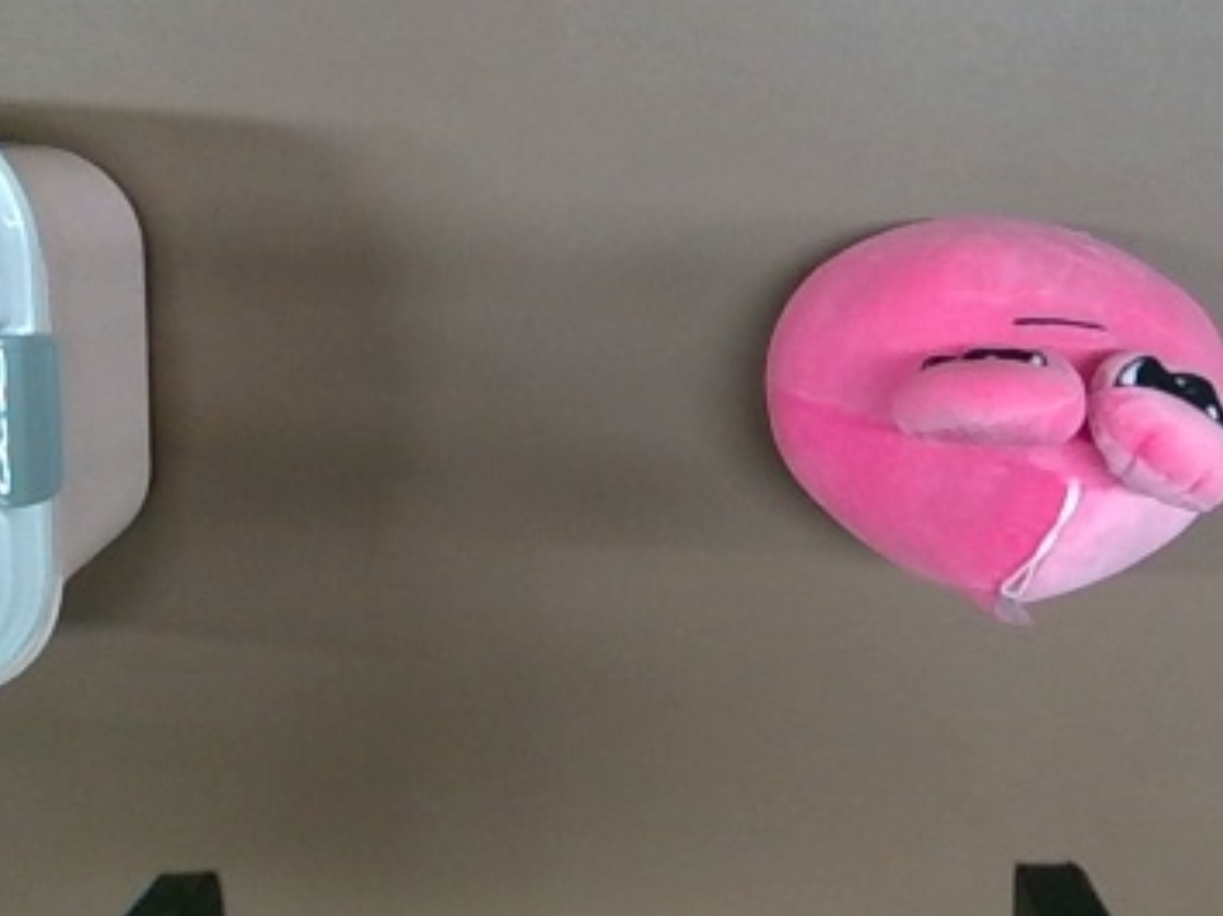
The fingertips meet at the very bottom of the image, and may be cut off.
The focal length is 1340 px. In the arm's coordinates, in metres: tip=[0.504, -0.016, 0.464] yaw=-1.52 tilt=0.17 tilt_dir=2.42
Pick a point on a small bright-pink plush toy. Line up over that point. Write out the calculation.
Small bright-pink plush toy: at (1003, 402)
Going straight down, the gripper lands at: (788, 322)
Offset right in the image ≈ 0.075 m
Offset up in the image ≈ -0.002 m
Image right, in the arm's axes = (cos(yaw), sin(yaw)) = (cos(-1.52), sin(-1.52)) = (0.051, -0.999)
Image up, in the arm's axes = (-sin(yaw), cos(yaw)) = (0.999, 0.051)
Move = offset right × image right + offset up × image up = 0.075 × (0.051, -0.999) + (-0.002) × (0.999, 0.051) = (0.002, -0.075) m
Goal = tip + move = (0.504, -0.016) + (0.002, -0.075) = (0.506, -0.091) m
Distance to move = √(0.002² + (-0.075)²) = 0.075 m
Already lined up (within 0.02 m)? 0.075 ≥ 0.02, so no
